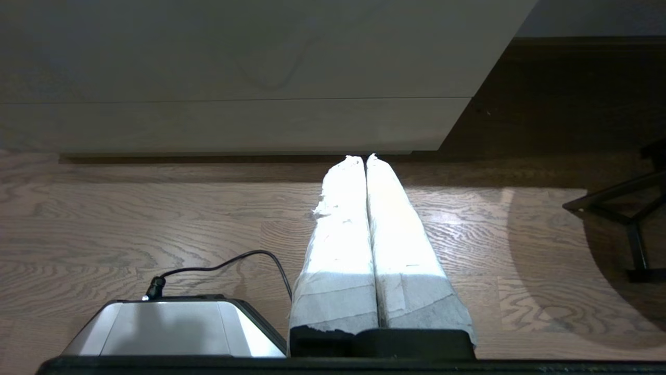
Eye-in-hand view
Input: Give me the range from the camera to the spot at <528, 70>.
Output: 97.9 centimeters
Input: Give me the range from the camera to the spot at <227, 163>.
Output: 93.8 centimeters
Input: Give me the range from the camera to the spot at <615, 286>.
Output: 80.6 centimeters
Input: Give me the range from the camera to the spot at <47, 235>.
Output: 90.4 centimeters
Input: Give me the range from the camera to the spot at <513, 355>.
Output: 75.6 centimeters
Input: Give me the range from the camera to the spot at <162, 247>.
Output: 87.9 centimeters
